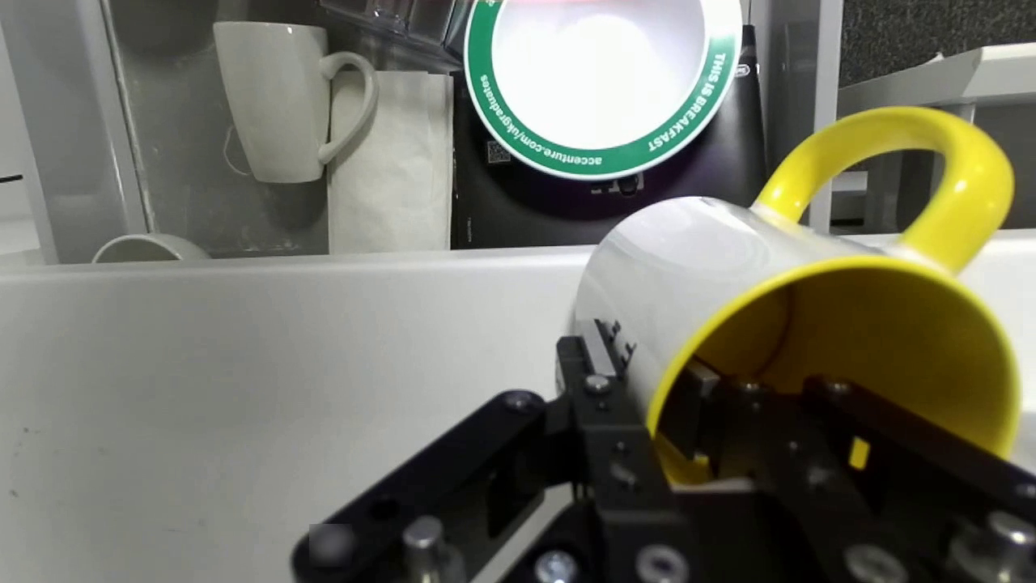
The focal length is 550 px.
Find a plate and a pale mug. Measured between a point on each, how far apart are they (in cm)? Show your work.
Plate: pixel (583, 156), depth ≈ 33.9 cm
Pale mug: pixel (270, 104), depth ≈ 36.8 cm
Difference across the image ≈ 20.8 cm
Depth difference = 36.8 - 33.9 = 2.9 cm
Distance = √(difference across the image² + depth difference²) = √(20.8² + 2.9²) = 21.0 cm
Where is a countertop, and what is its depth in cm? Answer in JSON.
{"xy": [242, 413], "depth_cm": 26.2}
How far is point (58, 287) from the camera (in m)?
0.263
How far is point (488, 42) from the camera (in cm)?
34.8
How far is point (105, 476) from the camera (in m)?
0.283
